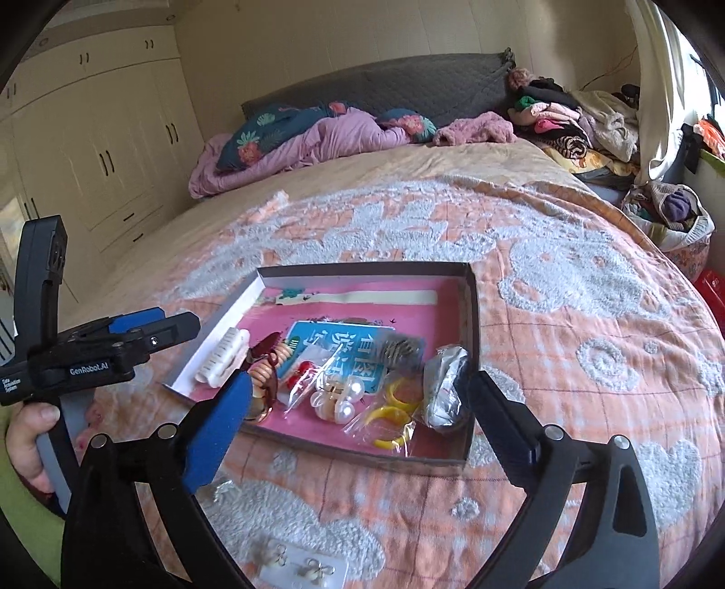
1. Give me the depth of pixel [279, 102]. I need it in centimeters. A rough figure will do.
178 cm
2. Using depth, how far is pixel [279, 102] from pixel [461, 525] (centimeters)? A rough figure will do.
250 cm
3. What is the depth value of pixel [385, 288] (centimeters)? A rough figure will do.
35 cm
